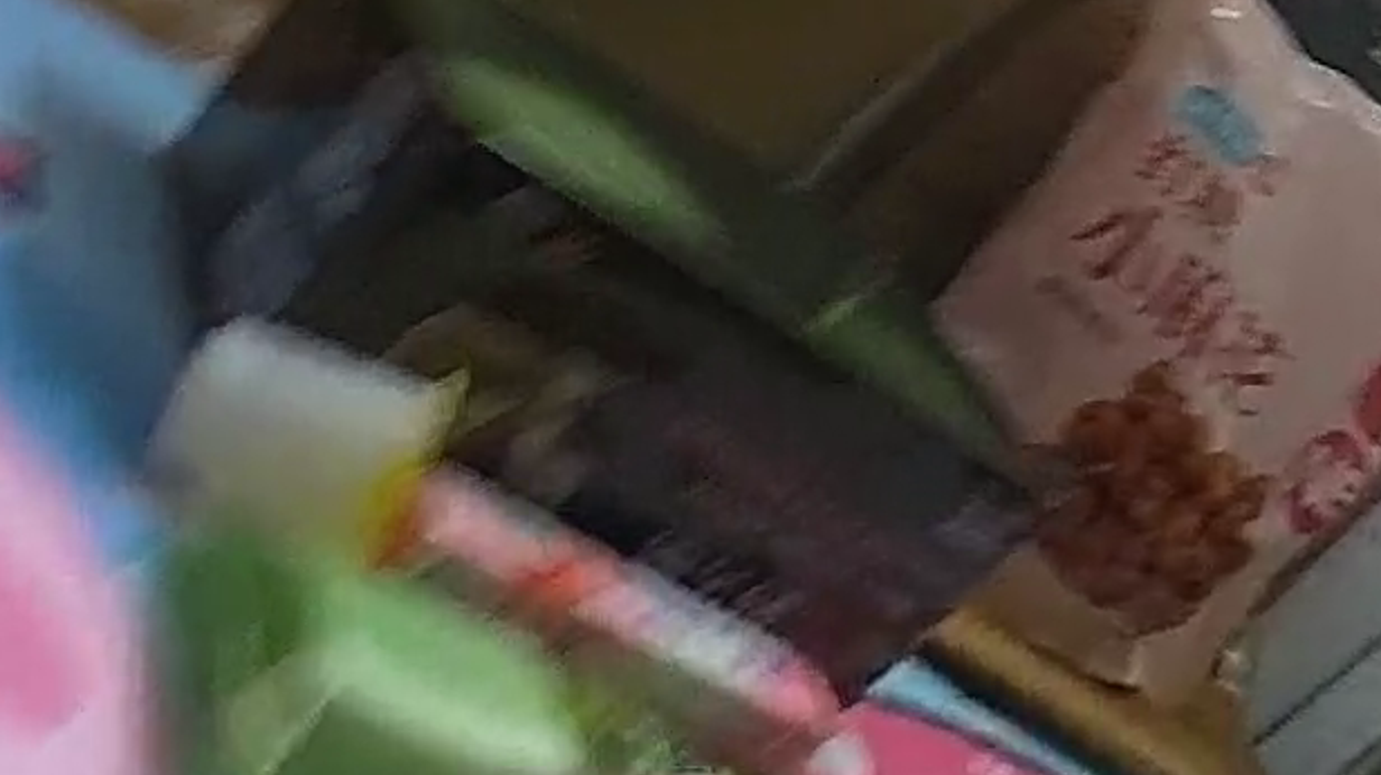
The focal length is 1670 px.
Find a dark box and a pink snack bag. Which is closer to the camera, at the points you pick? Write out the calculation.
Dark box: pixel (415, 178), depth ≈ 30.3 cm
Pink snack bag: pixel (1225, 299), depth ≈ 52.9 cm
Depths: 30.3 < 52.9
Closer to the camera: dark box
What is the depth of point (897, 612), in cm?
40.9
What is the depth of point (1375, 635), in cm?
76.8
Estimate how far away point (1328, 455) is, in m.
0.563
